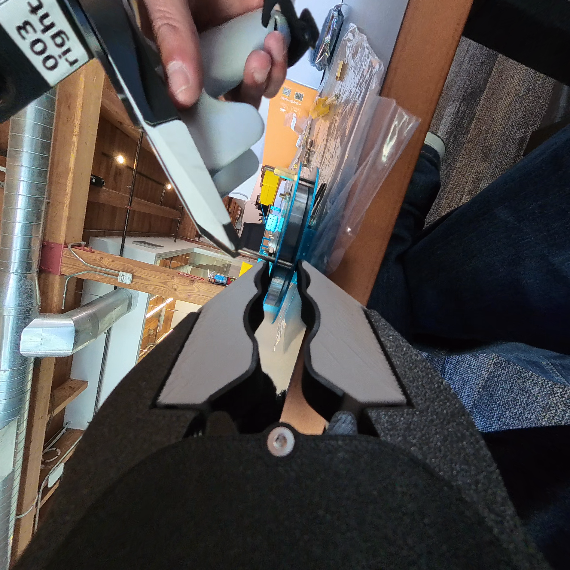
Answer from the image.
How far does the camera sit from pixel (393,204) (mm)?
134 mm
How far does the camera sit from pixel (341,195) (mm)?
132 mm
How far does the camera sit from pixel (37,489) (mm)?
3312 mm
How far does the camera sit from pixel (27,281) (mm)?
2278 mm
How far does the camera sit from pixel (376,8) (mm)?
173 mm
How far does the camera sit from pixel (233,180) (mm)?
161 mm
